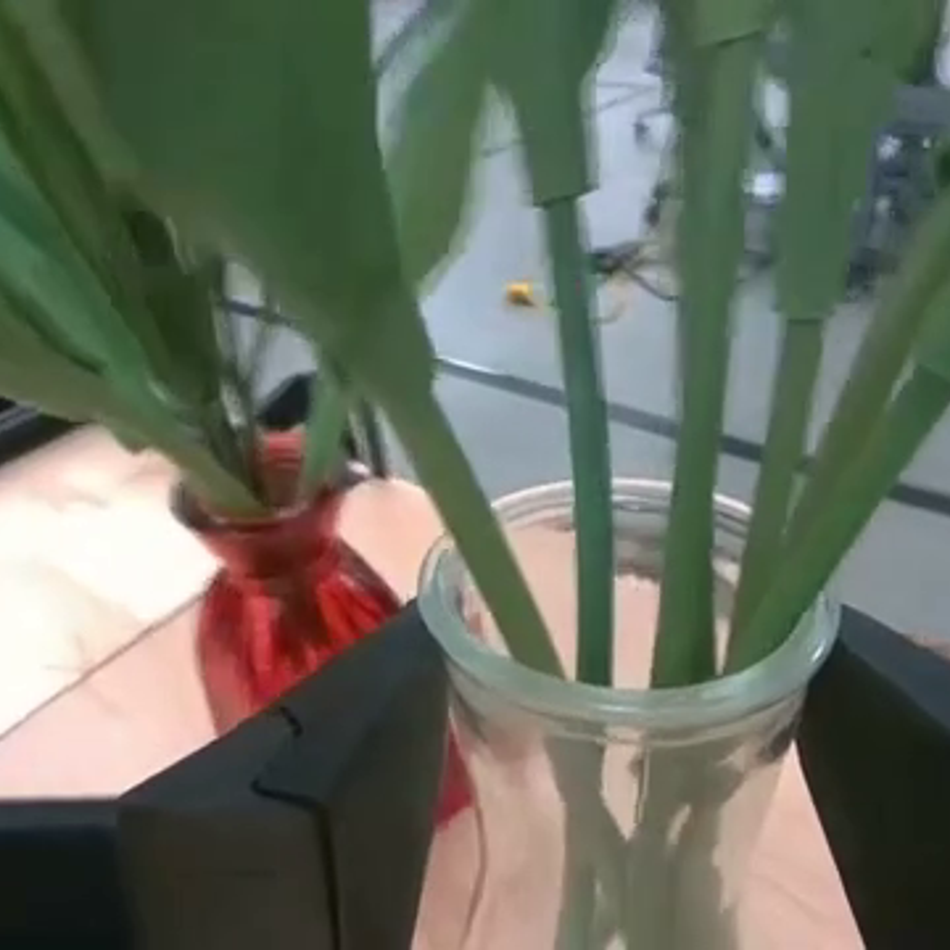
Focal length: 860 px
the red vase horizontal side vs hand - left
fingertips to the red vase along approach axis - 7.1 cm
